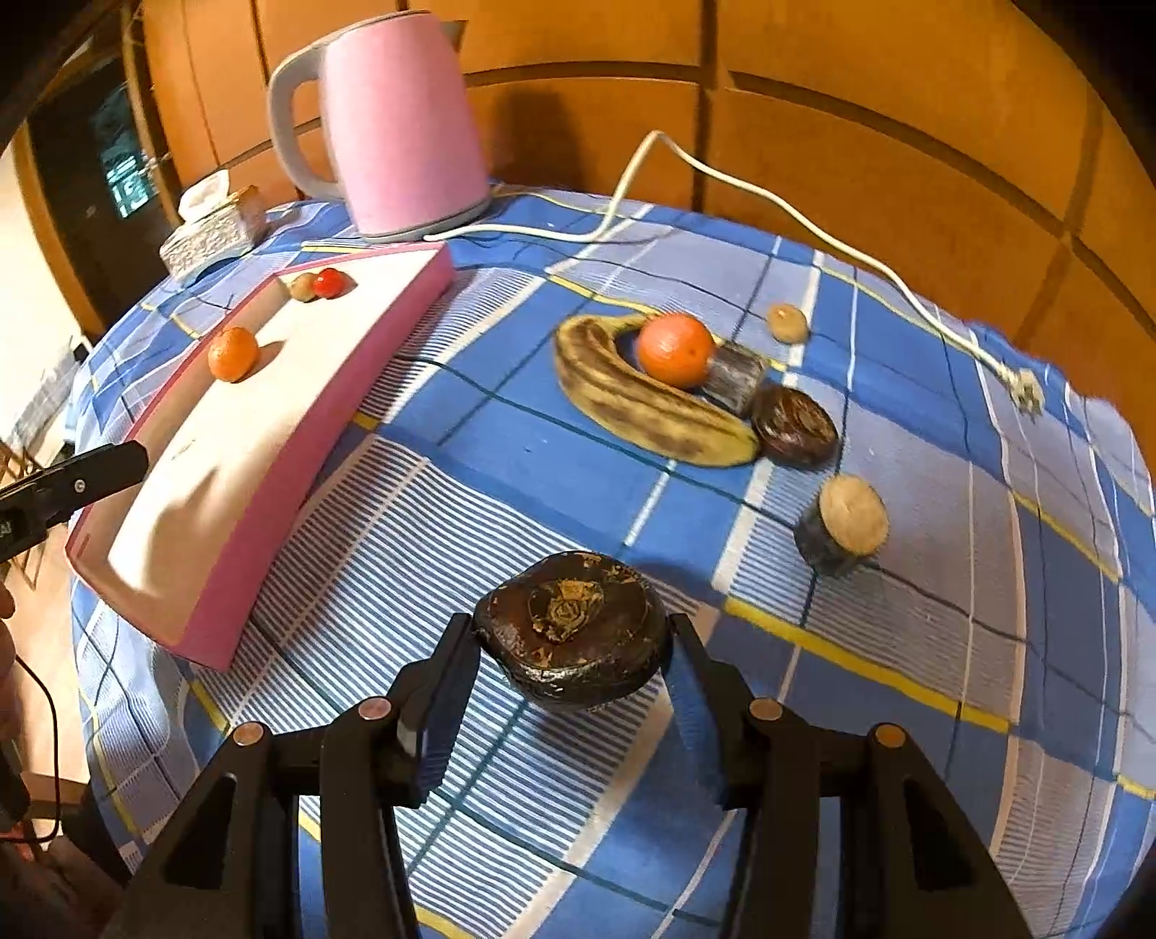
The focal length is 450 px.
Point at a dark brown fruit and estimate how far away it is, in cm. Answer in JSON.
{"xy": [576, 630], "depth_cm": 10.4}
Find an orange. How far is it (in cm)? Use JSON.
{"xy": [676, 347], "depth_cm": 19.7}
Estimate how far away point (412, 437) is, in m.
0.197
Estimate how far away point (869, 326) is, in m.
0.254
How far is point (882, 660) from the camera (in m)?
0.137
